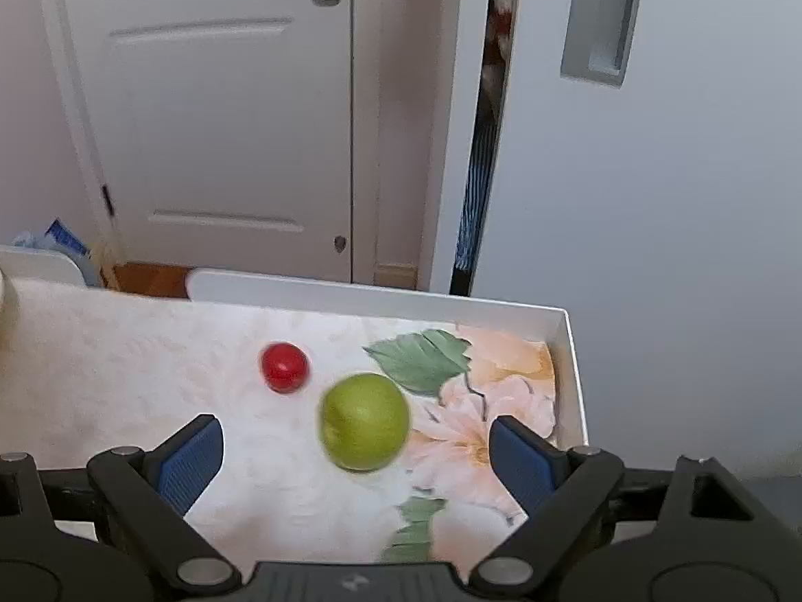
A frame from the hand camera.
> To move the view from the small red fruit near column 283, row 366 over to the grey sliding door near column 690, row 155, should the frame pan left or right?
right
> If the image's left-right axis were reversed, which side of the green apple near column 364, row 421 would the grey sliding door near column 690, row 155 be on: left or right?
left
